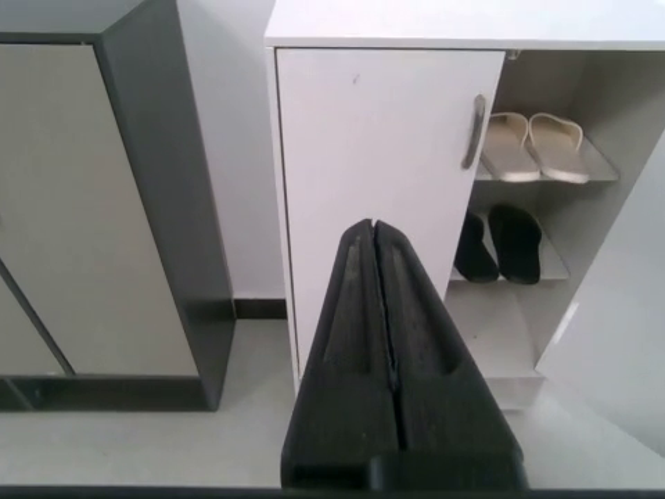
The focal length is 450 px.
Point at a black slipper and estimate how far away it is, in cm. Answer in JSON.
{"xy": [514, 228], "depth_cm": 87.3}
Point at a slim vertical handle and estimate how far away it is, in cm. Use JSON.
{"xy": [468, 161], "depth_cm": 56.9}
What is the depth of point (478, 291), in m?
1.048
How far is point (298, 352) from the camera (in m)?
0.842
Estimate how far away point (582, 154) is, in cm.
71.0
